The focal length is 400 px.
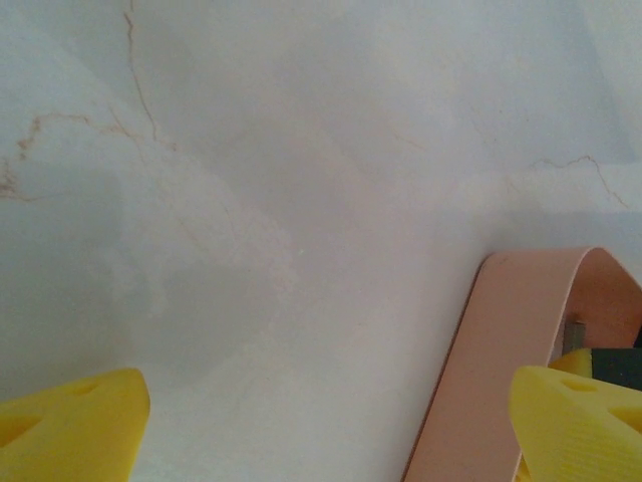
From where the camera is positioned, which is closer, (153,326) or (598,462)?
(598,462)

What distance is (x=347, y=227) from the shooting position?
14.1 centimetres

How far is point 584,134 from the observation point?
23.3 cm

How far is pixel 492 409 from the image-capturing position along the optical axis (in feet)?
0.477

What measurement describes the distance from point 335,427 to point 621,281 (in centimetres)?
15.7

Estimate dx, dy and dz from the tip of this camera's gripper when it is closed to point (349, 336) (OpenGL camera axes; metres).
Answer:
(0.009, 0.000, -0.051)

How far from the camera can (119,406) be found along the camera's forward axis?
0.083 metres

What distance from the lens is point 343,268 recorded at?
0.463ft

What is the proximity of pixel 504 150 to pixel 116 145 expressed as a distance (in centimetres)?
16.8

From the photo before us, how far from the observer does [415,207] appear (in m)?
0.159

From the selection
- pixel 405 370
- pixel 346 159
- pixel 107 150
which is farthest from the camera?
pixel 405 370

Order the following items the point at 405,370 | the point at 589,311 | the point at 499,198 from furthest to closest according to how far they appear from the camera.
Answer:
the point at 589,311
the point at 499,198
the point at 405,370

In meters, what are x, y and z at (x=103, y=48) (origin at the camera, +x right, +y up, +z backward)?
(-0.054, 0.048, -0.097)

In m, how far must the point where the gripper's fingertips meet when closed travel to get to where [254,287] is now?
0.042

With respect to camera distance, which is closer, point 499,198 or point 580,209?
point 499,198

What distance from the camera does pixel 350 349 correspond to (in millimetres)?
145

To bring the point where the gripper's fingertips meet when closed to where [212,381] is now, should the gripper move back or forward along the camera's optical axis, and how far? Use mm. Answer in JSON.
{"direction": "forward", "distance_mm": 24}

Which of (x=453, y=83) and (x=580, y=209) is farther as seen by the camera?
(x=580, y=209)

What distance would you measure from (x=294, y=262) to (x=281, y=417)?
0.052 metres

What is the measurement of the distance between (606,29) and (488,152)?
143mm

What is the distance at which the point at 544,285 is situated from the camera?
0.152 meters

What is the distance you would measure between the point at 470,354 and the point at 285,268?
0.091 metres

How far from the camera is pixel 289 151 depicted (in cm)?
12.7

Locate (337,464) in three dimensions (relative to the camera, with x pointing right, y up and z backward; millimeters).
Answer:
(6, -83, -145)

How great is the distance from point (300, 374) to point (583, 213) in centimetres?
20.7

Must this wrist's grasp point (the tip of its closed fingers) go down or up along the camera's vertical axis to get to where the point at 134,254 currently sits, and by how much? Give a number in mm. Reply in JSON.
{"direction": "up", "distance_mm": 31}

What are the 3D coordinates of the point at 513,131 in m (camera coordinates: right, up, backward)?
(0.094, 0.054, -0.193)
